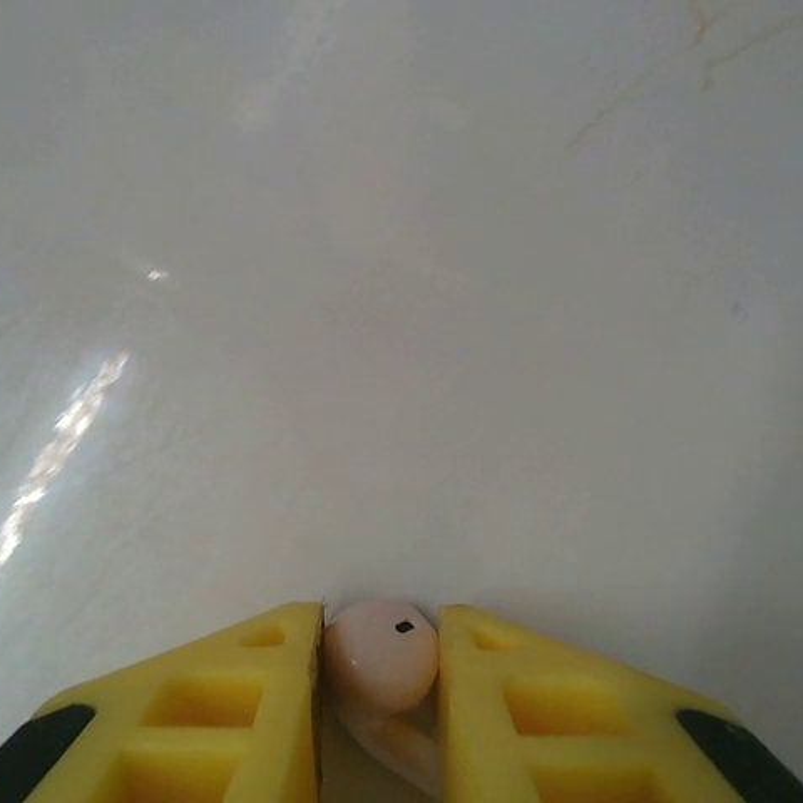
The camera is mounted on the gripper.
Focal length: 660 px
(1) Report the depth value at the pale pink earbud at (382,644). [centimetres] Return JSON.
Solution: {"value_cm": 8.3}
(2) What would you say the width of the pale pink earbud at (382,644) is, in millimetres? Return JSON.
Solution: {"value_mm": 12}
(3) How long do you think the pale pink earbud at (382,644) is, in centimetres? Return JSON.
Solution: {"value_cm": 2.1}
